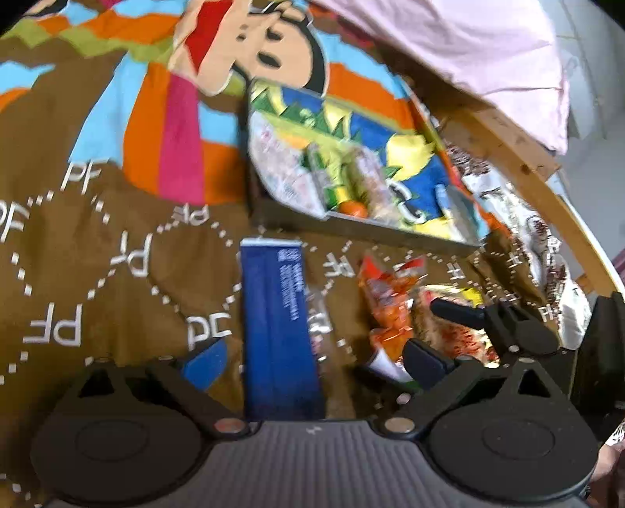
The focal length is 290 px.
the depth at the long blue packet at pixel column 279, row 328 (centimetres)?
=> 16.4
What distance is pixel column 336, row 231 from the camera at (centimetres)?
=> 28.5
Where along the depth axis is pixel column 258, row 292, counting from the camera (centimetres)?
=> 17.9
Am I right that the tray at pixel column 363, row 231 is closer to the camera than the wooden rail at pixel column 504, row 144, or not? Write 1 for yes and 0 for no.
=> 1
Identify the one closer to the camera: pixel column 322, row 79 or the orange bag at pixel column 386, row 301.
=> orange bag at pixel column 386, row 301
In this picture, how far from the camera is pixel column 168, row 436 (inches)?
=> 2.0
